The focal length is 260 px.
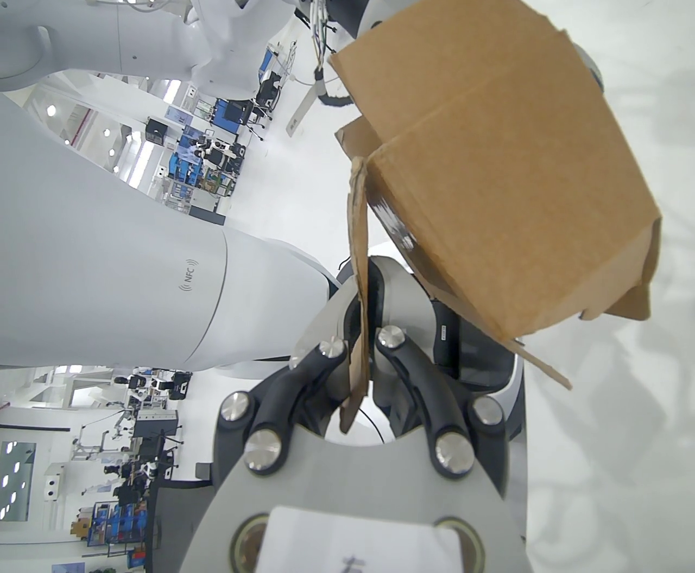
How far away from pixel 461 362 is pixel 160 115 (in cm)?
639.1

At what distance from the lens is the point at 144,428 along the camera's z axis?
3899 millimetres

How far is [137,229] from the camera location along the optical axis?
0.887 ft

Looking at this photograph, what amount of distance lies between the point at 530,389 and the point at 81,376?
6796mm

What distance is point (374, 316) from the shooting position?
0.107 metres

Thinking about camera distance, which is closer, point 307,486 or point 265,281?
point 307,486

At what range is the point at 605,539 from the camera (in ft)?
0.532

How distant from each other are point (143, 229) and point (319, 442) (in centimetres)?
32.6

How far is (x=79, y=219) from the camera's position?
22.7 cm

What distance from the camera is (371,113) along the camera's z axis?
8.6cm

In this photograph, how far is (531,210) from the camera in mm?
85

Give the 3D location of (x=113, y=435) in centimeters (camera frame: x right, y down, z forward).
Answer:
(-437.4, 290.3, 427.0)

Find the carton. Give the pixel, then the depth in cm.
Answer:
(500, 161), 8.4 cm

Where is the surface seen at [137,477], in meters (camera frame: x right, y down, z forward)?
(-3.756, 3.481, 4.046)

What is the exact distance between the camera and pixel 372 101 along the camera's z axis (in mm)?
86

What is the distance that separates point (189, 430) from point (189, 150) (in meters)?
4.695

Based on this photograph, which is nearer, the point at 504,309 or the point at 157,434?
the point at 504,309

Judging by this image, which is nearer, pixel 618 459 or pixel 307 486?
pixel 307 486
